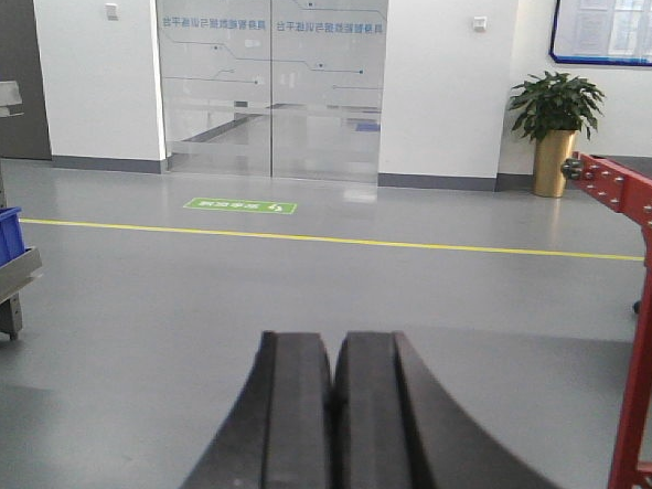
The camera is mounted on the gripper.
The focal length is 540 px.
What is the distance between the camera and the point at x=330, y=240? About 3.07 metres
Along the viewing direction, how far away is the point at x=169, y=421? About 1.56 metres
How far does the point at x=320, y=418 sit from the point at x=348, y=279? About 2.45 metres
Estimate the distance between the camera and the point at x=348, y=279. About 2.54 metres
